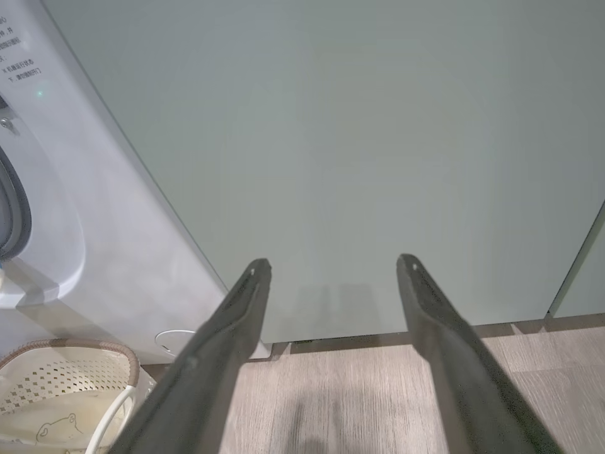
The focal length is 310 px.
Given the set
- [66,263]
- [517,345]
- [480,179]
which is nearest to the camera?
[480,179]

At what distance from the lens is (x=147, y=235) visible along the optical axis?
0.334 m

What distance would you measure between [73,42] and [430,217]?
313mm

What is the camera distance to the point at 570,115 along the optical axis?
216 millimetres

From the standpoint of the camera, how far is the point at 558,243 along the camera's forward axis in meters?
0.308

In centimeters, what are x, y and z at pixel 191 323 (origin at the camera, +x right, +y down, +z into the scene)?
(-15.8, 13.7, 45.2)

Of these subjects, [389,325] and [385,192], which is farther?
[389,325]

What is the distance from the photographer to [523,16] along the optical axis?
0.583 feet

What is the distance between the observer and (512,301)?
0.384 metres

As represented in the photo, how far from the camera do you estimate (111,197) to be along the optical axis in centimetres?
30.1

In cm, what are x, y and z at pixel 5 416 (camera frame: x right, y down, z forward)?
(-47.8, 30.4, 50.2)

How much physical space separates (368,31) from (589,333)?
23.20 inches

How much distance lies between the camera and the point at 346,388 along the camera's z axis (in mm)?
485

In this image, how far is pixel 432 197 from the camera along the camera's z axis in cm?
27.7

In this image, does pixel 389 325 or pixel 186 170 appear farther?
pixel 389 325

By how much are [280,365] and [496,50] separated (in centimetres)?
53.4

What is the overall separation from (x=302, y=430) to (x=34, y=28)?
532mm

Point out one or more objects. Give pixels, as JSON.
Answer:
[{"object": "grey rubber ring", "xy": [15, 208]}]
